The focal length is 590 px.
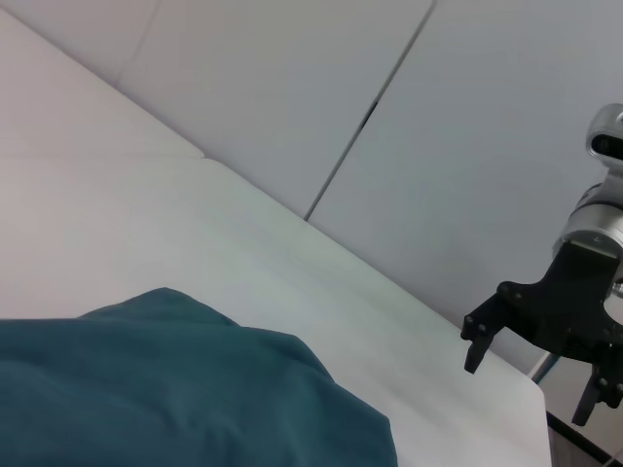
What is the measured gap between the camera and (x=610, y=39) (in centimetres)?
72.8

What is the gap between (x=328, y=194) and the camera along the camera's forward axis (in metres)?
0.88

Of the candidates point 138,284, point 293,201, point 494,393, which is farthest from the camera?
point 293,201

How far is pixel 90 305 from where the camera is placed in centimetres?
41.7

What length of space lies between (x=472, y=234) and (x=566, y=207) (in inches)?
4.76

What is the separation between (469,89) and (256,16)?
0.33 metres

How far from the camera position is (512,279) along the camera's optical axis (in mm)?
808

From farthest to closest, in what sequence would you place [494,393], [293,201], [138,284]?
[293,201] → [494,393] → [138,284]

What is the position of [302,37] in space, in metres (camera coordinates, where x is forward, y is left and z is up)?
(0.860, 0.004, 0.289)

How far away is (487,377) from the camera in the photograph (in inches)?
28.21

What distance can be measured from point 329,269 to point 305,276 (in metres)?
0.07

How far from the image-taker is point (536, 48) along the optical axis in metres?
0.76

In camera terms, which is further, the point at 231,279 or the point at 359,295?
the point at 359,295

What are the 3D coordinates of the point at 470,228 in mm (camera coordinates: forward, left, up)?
(817, -228, 12)

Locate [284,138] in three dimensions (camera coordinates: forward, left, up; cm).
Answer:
(89.1, 3.0, 14.8)

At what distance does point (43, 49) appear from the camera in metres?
0.95

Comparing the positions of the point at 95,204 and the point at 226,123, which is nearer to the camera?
the point at 95,204

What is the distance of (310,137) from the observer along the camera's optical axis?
2.878 feet

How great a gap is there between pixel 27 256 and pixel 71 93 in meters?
0.46

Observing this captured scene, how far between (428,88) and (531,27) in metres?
0.14

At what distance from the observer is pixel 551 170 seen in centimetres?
77.3

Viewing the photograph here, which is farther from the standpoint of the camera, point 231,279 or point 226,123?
point 226,123

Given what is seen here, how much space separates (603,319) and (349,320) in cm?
26.3
